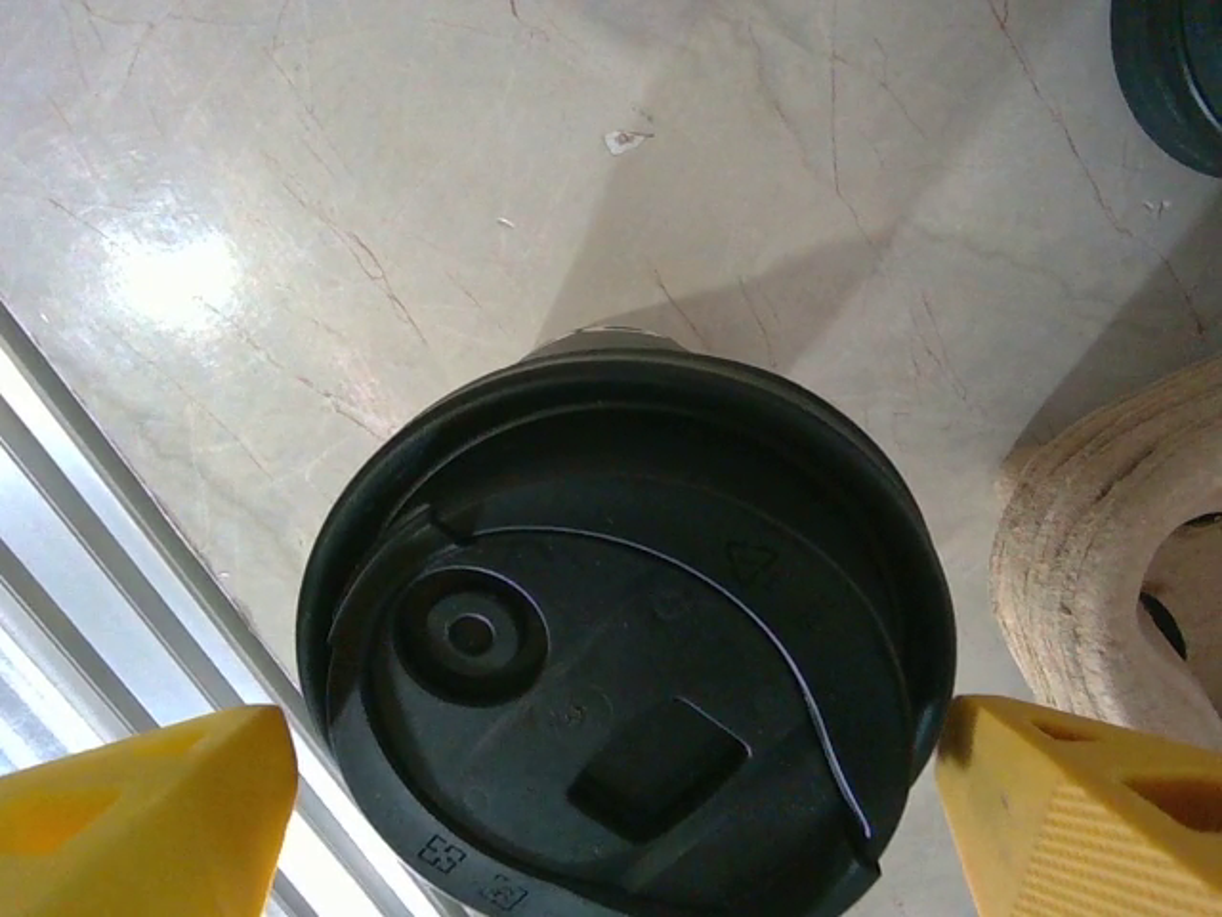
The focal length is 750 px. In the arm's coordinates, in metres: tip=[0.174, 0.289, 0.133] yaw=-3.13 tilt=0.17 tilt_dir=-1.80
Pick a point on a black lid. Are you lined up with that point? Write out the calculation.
Black lid: at (625, 629)
Going straight down, the gripper lands at: (614, 744)
Offset right in the image ≈ 0.001 m
Offset up in the image ≈ 0.017 m
Image right, in the arm's axes = (cos(yaw), sin(yaw)) = (cos(-3.13), sin(-3.13)) = (-1.000, -0.012)
Image up, in the arm's axes = (-sin(yaw), cos(yaw)) = (0.012, -1.000)
Move = offset right · image right + offset up · image up = 0.001 · (-1.000, -0.012) + 0.017 · (0.012, -1.000) = (-0.001, -0.017) m
New position = tip + move = (0.174, 0.289) + (-0.001, -0.017) = (0.173, 0.272) m
Distance to move = √((-0.001)² + (-0.017)²) = 0.017 m
Lined up (within 0.02 m)? 0.017 < 0.02, so yes
